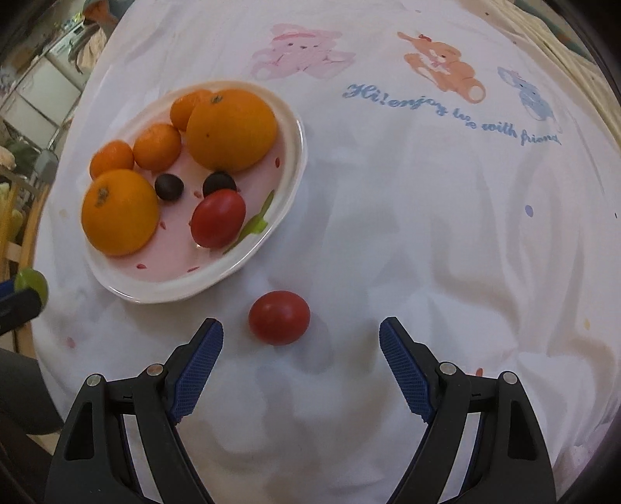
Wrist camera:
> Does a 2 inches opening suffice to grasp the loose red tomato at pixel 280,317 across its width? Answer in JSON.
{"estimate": true}
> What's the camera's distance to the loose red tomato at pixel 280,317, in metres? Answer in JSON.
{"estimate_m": 0.118}
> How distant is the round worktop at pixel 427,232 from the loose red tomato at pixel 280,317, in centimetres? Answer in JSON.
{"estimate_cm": 10.3}
